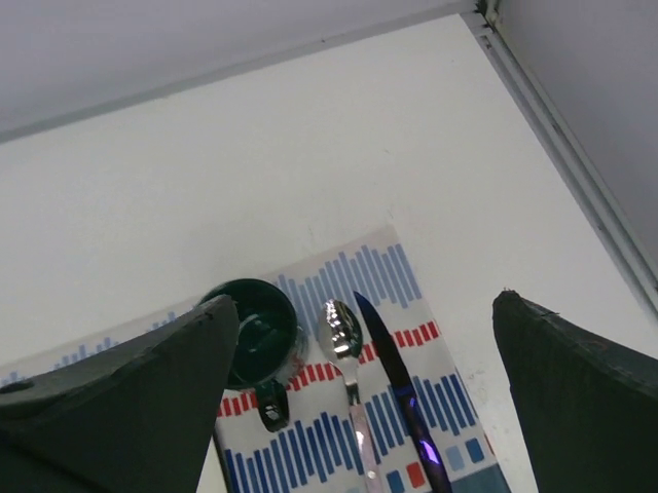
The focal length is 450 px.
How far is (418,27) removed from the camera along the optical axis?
589 mm

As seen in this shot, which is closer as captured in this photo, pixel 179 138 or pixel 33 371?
pixel 33 371

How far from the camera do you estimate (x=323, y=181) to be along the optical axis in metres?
0.505

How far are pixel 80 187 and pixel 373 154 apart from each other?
341 mm

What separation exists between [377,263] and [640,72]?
0.315 metres

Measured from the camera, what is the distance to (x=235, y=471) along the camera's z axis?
393mm

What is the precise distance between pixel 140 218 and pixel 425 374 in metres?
0.350

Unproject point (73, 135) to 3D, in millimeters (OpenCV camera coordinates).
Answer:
(-311, -137, 575)

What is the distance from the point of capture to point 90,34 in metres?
0.495

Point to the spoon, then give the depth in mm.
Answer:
[340,335], 406 mm

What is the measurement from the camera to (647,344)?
0.392 m

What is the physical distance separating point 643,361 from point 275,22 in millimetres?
554

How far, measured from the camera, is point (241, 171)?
52.4 cm

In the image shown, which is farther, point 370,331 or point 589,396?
point 370,331

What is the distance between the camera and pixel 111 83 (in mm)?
553

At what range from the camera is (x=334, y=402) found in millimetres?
408

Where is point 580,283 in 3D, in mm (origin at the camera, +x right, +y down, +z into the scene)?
(254, 38, 423)
